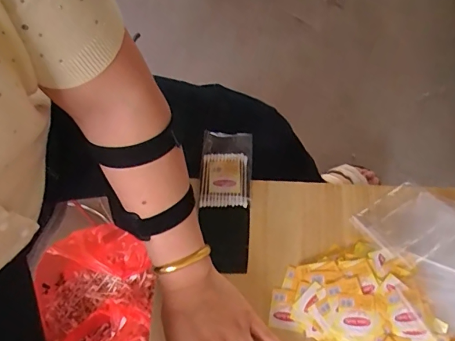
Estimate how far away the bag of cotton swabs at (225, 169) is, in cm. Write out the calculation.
Endpoints: (227, 134), (223, 207)
Real size ≈ 9.4 cm
Apparent size = √((227 - 223)² + (207 - 134)²) = 73 px
Focal length ≈ 440 px
Depth = focal length · real size / apparent size = 440 · 9.4 / 73 = 56.7 cm
